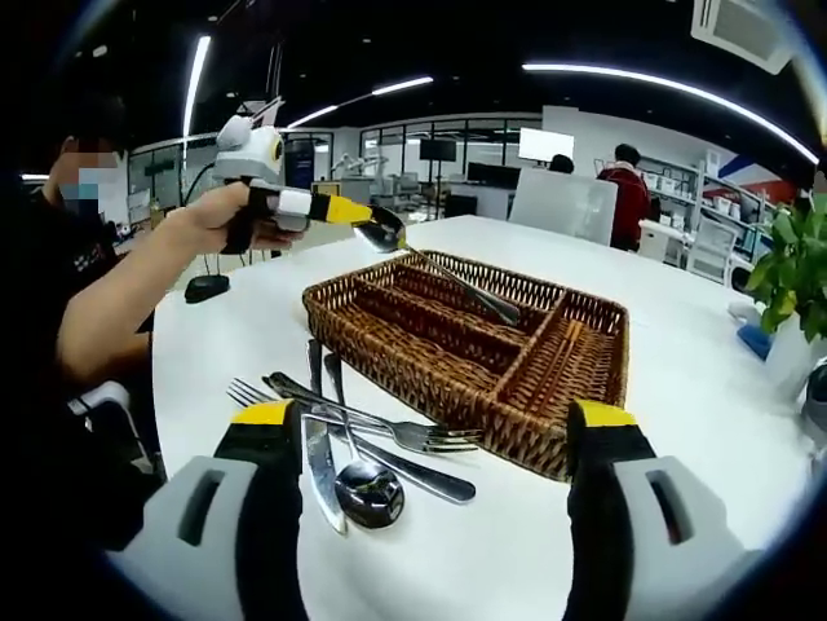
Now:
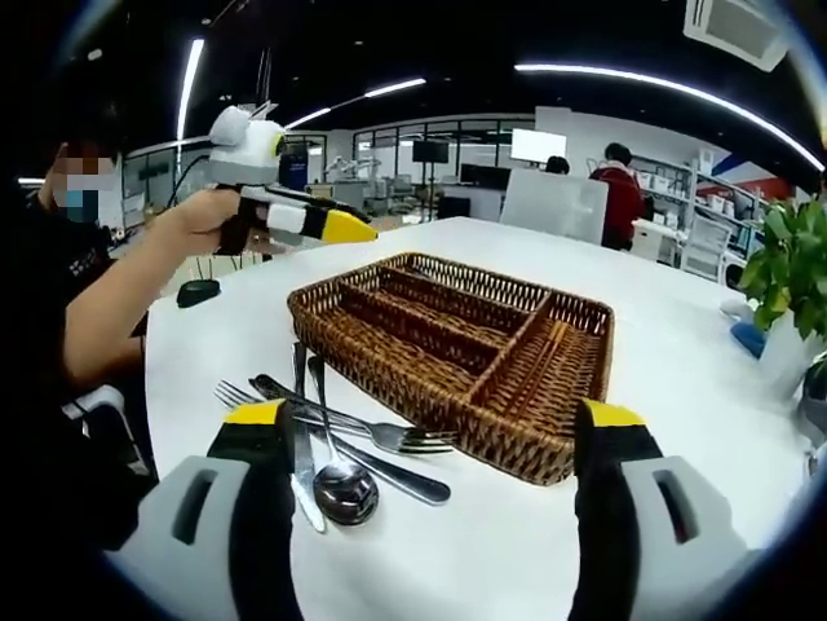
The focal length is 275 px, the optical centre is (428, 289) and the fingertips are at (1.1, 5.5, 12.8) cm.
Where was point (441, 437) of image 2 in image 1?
[464, 435]
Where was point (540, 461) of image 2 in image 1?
[564, 458]
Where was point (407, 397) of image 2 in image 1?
[430, 396]
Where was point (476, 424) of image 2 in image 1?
[501, 422]
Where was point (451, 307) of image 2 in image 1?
[468, 305]
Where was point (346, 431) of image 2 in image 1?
[367, 430]
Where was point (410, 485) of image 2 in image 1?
[435, 485]
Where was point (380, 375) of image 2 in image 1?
[402, 374]
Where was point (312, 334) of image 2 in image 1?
[328, 331]
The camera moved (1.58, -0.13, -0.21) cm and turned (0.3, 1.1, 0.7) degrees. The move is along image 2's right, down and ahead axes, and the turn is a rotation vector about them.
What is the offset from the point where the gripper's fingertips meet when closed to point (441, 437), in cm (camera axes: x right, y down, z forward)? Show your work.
Match in image 1: (464, 435)
Lens distortion: too large to triangulate
Depth ≈ 19.3 cm
Right of the camera ≈ 1.1 cm
Down from the camera ≈ 11.7 cm
From the fingertips = (right, down, depth) − fingertips = (1.1, 11.7, 19.3) − (1.1, 5.5, 12.8) = (0.0, 6.2, 6.5) cm
If I closed now, would that point be between the fingertips? no
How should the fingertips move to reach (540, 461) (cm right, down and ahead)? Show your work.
Match in image 1: (564, 458)
Lens distortion: too large to triangulate
Depth ≈ 14.5 cm
Right of the camera ≈ 7.5 cm
Down from the camera ≈ 11.4 cm
From the fingertips = (right, down, depth) − fingertips = (7.5, 11.4, 14.5) − (1.1, 5.5, 12.8) = (6.4, 5.9, 1.7) cm
If I closed now, would that point be between the fingertips? no
